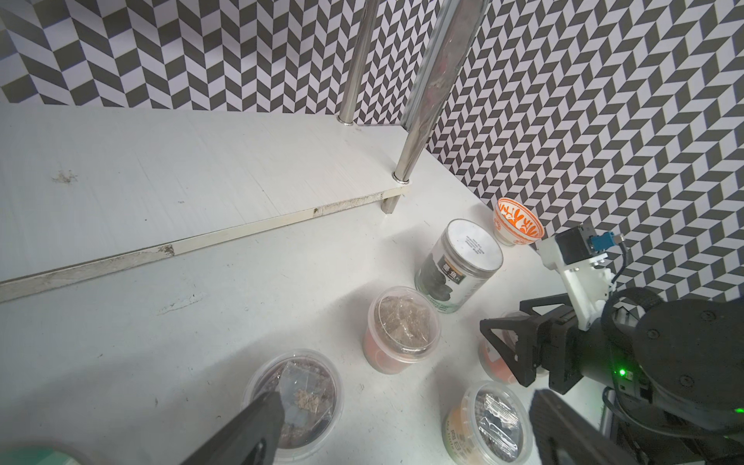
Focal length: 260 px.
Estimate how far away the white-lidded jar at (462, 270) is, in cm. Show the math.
Real size ≈ 7.6 cm
Edge pixels: (435, 243), (479, 287)
Size in pixels = √((479 - 435)² + (287 - 243)²) = 62 px
Distance = focal length × real size / size in pixels = 260 × 7.6 / 62 = 31.9 cm
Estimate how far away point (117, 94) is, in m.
0.344
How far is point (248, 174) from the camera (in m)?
0.298
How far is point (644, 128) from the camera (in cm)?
49.3
